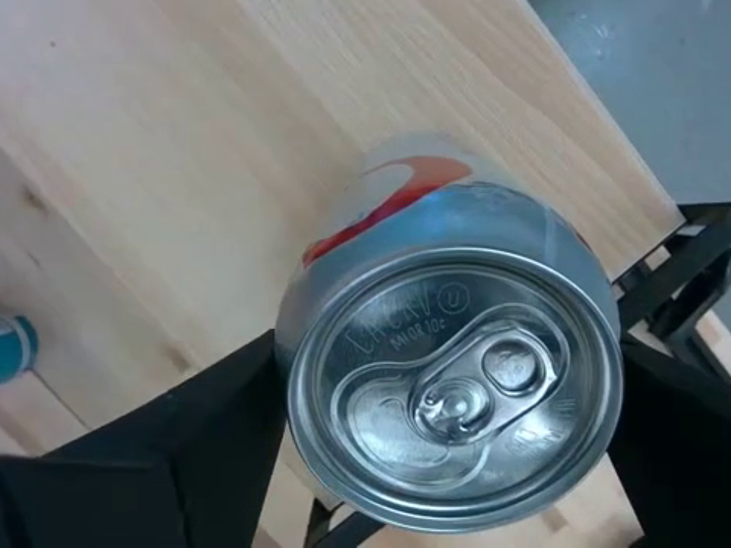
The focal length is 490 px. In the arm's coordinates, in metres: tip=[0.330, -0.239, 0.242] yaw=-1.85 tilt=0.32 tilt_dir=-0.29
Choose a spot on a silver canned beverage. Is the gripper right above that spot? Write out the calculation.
Silver canned beverage: pixel (451, 387)
Spot straight below the gripper: (449, 356)
Offset right in the image ≈ -0.002 m
Offset up in the image ≈ 0.000 m
Image right, in the arm's axes = (cos(yaw), sin(yaw)) = (cos(-1.85), sin(-1.85)) = (-0.276, -0.961)
Image up, in the arm's axes = (-sin(yaw), cos(yaw)) = (0.961, -0.276)
Move = offset right · image right + offset up · image up = -0.002 · (-0.276, -0.961) + 0.000 · (0.961, -0.276) = (0.001, 0.002) m
New position = tip + move = (0.330, -0.239) + (0.001, 0.002) = (0.331, -0.237) m
Length of the move = √(0.001² + 0.002²) = 0.002 m
Lined up (within 0.02 m)? 0.002 < 0.02, so yes
